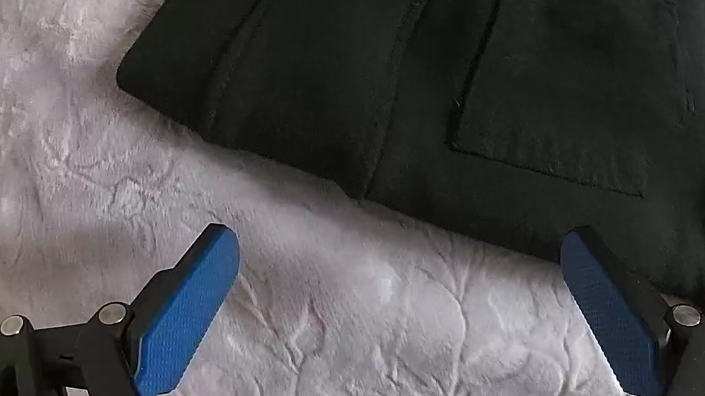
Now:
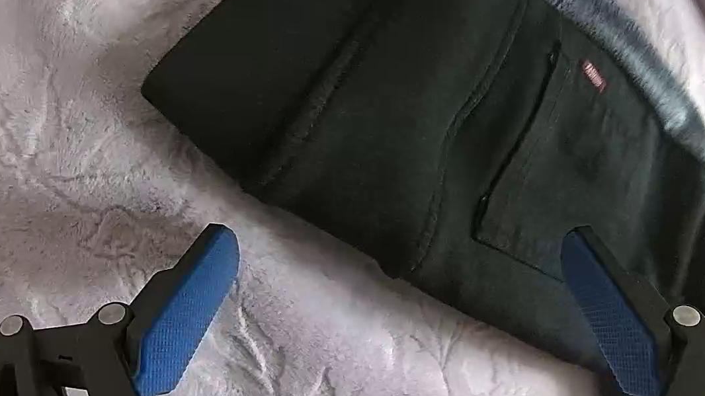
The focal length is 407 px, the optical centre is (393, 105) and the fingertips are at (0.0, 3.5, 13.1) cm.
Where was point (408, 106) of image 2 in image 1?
[331, 29]
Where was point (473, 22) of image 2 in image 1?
out of view
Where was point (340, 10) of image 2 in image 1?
out of view
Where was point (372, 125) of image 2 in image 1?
[296, 56]
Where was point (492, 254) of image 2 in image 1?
[479, 163]
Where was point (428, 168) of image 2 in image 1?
[366, 84]
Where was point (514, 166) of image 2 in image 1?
[489, 61]
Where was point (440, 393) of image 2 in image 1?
[454, 328]
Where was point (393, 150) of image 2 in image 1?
[321, 74]
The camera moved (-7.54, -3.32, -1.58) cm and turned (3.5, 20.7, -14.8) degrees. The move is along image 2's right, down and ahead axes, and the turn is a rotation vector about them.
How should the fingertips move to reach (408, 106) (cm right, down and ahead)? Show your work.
Match in image 1: (331, 29)
Lens distortion: small
Corrected for the turn = (331, 29) rotated by (-3.5, -20.7, 14.8) degrees = (190, 12)
Parallax in x = 190 - 408 = -218 px
Pixels from centre = 190 - 393 = -203 px
Depth = (focal length * move right - pixels from centre * move ahead) / parallax = (407 * (-7.54) - (-203) * (-1.58)) / (-218) = (-3068.78 - 320.74) / (-218) = -3389.52 / (-218) = 15.5 cm
Right of the camera = (x - centre x) * depth / focal length = (408 - 393) * 15.5 / 407 = 0.6 cm
Down from the camera = (y - centre y) * depth / focal length = (106 - 105) * 15.5 / 407 = 0.0 cm
Offset = (right, down, depth) - fingertips = (0.6, 0.0, 15.5) - (0.0, 3.5, 13.1) = (0.6, -3.5, 2.4) cm
Would the fingertips close on that exact spot? no
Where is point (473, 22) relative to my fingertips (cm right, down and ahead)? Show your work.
Match in image 1: out of view, so can't triangulate
Depth ~ 17.8 cm
Right of the camera = (x - centre x) * depth / focal length = (473 - 393) * 17.8 / 407 = 3.5 cm
Down from the camera = (y - centre y) * depth / focal length = (22 - 105) * 17.8 / 407 = -3.6 cm
Offset = (right, down, depth) - fingertips = (3.5, -3.6, 17.8) - (0.0, 3.5, 13.1) = (3.5, -7.1, 4.7) cm
Would the fingertips close on that exact spot? no
